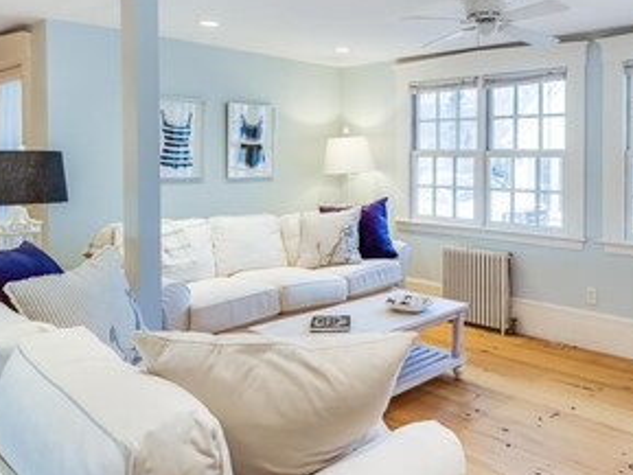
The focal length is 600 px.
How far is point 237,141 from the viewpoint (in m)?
5.10

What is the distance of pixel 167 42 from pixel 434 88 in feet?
7.09

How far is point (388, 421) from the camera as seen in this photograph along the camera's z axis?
321 cm

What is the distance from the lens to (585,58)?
3836 millimetres

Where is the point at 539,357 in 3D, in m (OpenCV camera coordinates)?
(1.53, 0.80, 3.99)

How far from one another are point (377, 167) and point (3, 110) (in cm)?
296

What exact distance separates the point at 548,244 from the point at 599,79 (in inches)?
49.0

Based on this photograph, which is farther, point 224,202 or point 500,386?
point 224,202

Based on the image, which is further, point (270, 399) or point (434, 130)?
point (434, 130)

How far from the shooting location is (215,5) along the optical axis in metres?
3.55

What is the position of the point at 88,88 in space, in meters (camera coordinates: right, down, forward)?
(-1.46, -1.02, 4.22)

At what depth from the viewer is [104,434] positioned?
42.0 inches

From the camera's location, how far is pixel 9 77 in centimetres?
451

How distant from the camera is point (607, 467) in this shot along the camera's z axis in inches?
103

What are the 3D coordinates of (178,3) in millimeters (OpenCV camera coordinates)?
(-771, -1373, 3530)

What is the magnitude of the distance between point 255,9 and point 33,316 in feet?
7.31

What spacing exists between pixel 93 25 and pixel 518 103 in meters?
3.06

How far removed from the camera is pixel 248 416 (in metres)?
1.29

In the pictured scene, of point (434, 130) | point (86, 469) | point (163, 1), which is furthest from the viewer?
point (434, 130)

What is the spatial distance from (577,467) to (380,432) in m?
1.58

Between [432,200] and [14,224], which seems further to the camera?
[432,200]

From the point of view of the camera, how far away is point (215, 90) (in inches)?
195

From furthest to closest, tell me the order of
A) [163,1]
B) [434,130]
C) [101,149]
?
[434,130]
[101,149]
[163,1]
